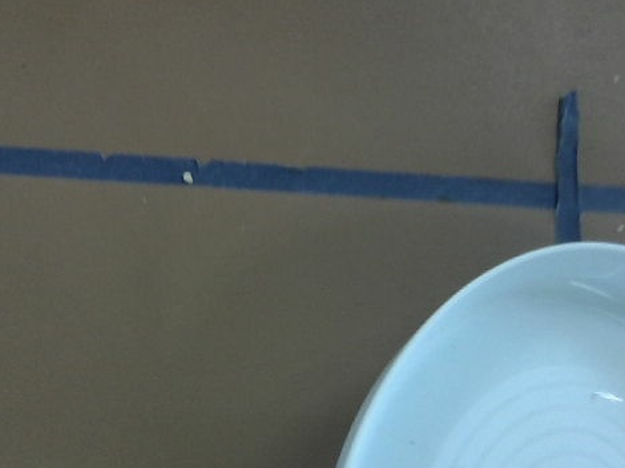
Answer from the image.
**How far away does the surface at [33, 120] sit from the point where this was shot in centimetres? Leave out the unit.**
24

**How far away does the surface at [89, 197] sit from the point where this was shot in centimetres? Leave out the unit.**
24

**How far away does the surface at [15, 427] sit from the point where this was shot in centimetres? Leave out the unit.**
22

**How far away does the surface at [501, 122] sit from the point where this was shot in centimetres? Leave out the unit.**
28

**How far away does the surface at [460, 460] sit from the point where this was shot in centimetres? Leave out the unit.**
19

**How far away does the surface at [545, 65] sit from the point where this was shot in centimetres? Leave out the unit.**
29

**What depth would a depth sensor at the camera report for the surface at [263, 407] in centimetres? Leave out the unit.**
24

